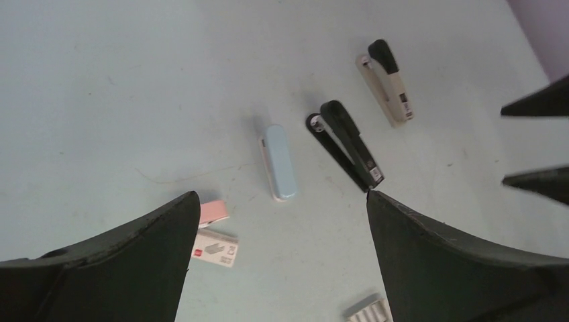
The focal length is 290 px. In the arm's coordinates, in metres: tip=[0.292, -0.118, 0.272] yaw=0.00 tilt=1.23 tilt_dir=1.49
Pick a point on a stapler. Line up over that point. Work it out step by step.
Stapler: at (331, 125)
Spot straight below the gripper: (239, 238)
Gap right in the image ~ 0.120 m
Gap up in the image ~ 0.157 m
Image right, in the arm's axes = (cos(yaw), sin(yaw)) = (cos(0.00), sin(0.00)) = (1.000, 0.000)
Image up, in the arm's axes = (-sin(yaw), cos(yaw)) = (0.000, 1.000)
Move = gap right * image right + gap up * image up = 0.120 * (1.000, 0.000) + 0.157 * (0.000, 1.000) = (0.120, 0.157) m
Target = tip + move = (0.292, -0.118) + (0.120, 0.157) = (0.412, 0.039) m
Length of the move = sqrt(0.120**2 + 0.157**2) = 0.198 m
Lined up already (within 0.02 m)? 0.198 >= 0.02, so no
